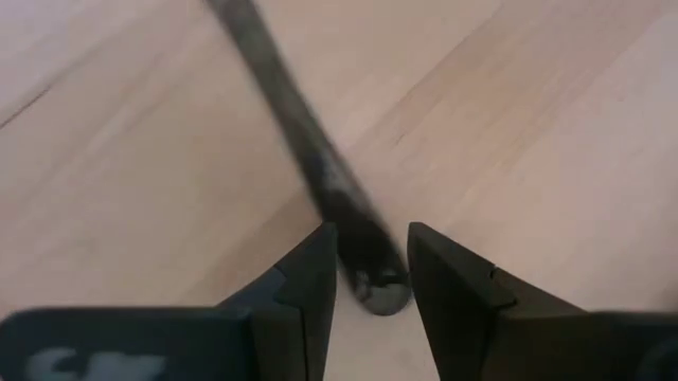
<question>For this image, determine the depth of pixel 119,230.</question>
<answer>0.097m</answer>
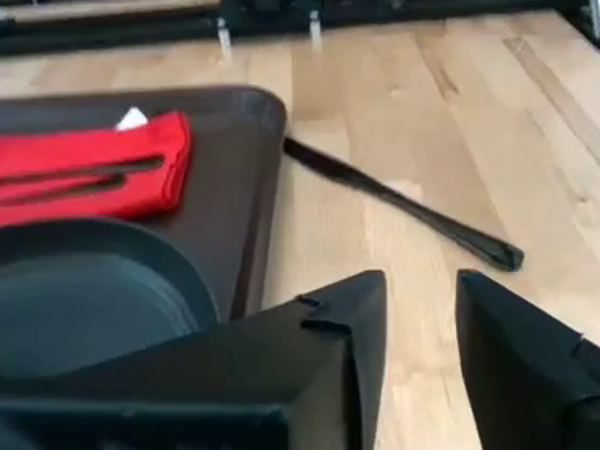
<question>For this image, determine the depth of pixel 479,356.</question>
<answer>0.087m</answer>
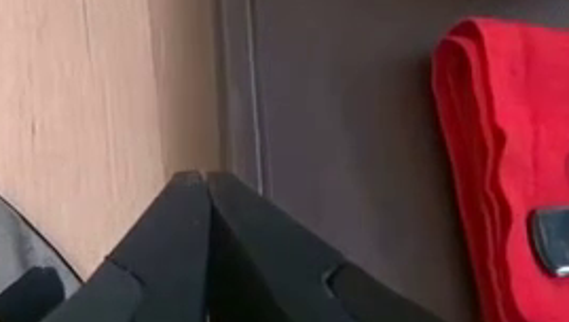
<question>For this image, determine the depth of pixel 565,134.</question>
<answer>0.229m</answer>
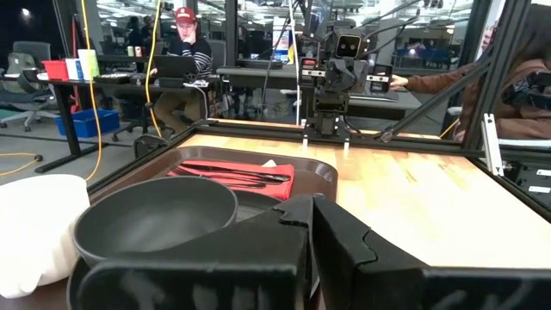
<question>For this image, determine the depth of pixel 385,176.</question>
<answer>0.559m</answer>
